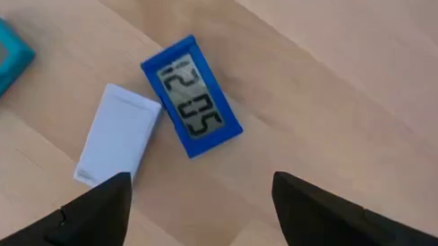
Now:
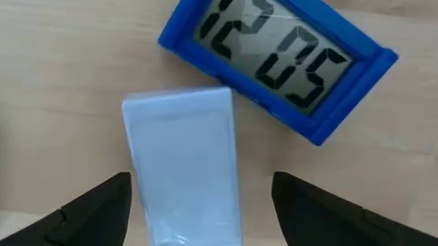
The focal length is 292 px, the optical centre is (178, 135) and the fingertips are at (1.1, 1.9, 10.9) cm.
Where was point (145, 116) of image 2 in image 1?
[114, 95]
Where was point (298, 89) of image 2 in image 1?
[194, 124]
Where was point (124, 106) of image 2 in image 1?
[108, 85]
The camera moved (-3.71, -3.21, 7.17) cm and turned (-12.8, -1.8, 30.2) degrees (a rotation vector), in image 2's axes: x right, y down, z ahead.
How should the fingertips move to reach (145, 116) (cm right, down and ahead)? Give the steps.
Match in image 1: (114, 95)
Lens distortion: small
Corrected for the turn = (114, 95) rotated by (12.8, 1.8, -30.2) degrees = (92, 67)
Parallax in x = 92 - 145 = -53 px
Pixels from centre = 92 - 178 = -86 px
Depth = (focal length × move right - pixels from centre × move ahead) / parallax = (292 × (-3.71) - (-86) × 7.17) / (-53) = (-1083.32 - (-616.62)) / (-53) = -466.7 / (-53) = 8.8 cm
Right of the camera = (x - centre x) × depth / focal length = (145 - 178) × 8.8 / 292 = -1.0 cm
Down from the camera = (y - centre y) × depth / focal length = (116 - 135) × 8.8 / 292 = -0.6 cm
Offset = (right, down, depth) - fingertips = (-1.0, -0.6, 8.8) - (1.1, 1.9, 10.9) = (-2.1, -2.5, -2.1) cm
Is that point where the fingertips would close? no
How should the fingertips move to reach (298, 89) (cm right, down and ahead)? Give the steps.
Match in image 1: (194, 124)
Lens distortion: small
Corrected for the turn = (194, 124) rotated by (12.8, 1.8, -30.2) degrees = (178, 51)
Parallax in x = 178 - 298 = -120 px
Pixels from centre = 178 - 178 = 0 px
Depth = (focal length × move right - pixels from centre × move ahead) / parallax = (292 × (-3.71) - 0 × 7.17) / (-120) = (-1083.32 - 0) / (-120) = -1083.32 / (-120) = 9.0 cm
Right of the camera = (x - centre x) × depth / focal length = (298 - 178) × 9.0 / 292 = 3.7 cm
Down from the camera = (y - centre y) × depth / focal length = (89 - 135) × 9.0 / 292 = -1.4 cm
Offset = (right, down, depth) - fingertips = (3.7, -1.4, 9.0) - (1.1, 1.9, 10.9) = (2.6, -3.3, -1.9) cm
Is that point where the fingertips would close? no
